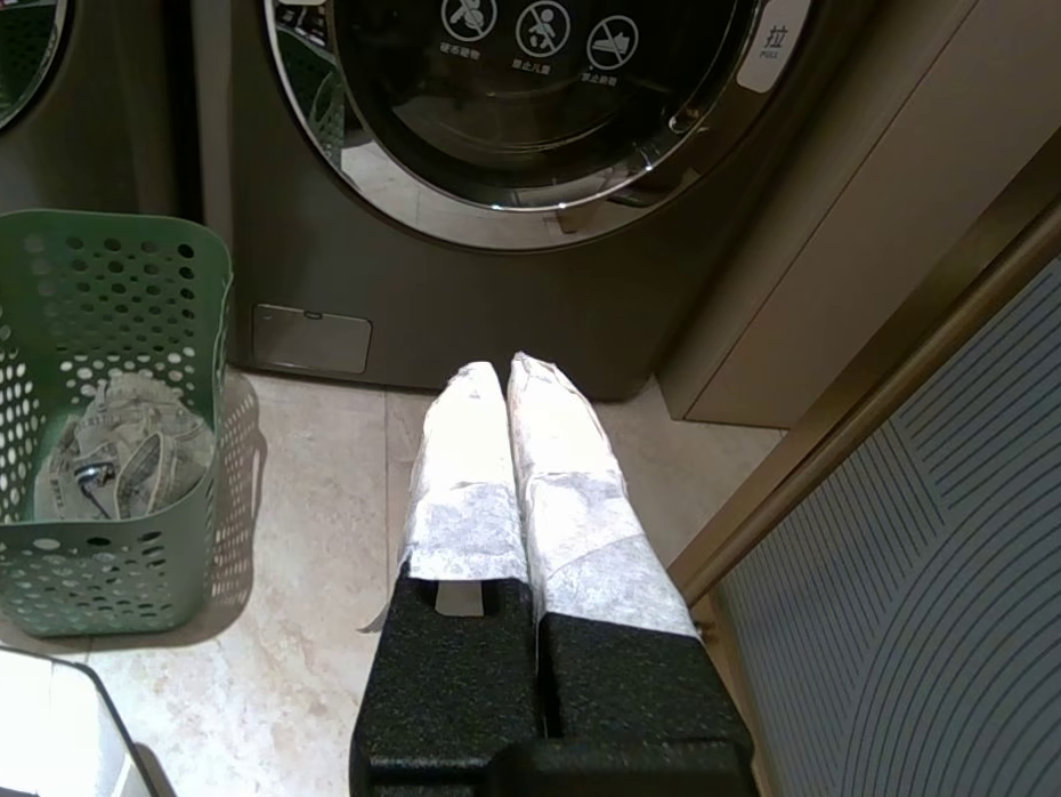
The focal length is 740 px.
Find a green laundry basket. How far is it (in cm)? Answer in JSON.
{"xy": [82, 295], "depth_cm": 86.5}
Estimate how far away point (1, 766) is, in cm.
51.0
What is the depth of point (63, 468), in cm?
89.5
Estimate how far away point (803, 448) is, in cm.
71.4
